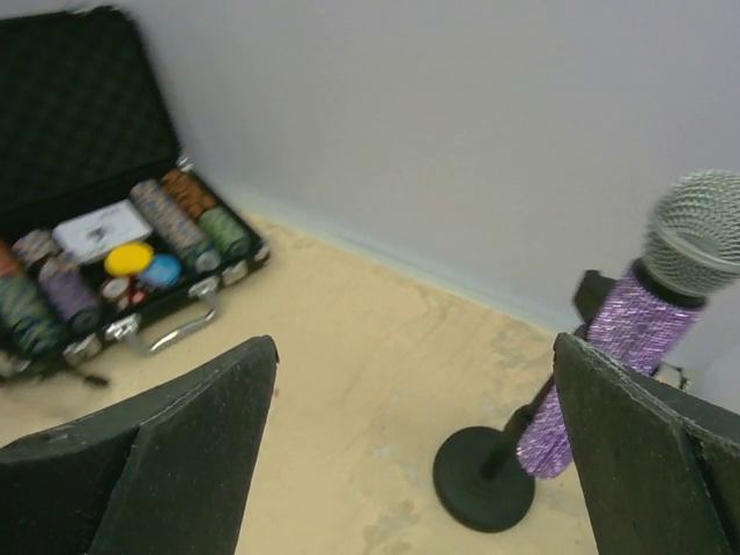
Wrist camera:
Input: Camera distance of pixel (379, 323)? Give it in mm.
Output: 651mm
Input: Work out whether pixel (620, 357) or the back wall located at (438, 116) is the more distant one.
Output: the back wall located at (438, 116)
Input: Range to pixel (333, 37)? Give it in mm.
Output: 564mm
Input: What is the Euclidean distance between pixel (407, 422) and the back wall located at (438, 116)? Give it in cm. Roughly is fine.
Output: 35cm
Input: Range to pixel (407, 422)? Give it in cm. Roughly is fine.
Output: 56cm
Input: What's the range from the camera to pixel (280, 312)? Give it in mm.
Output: 646mm
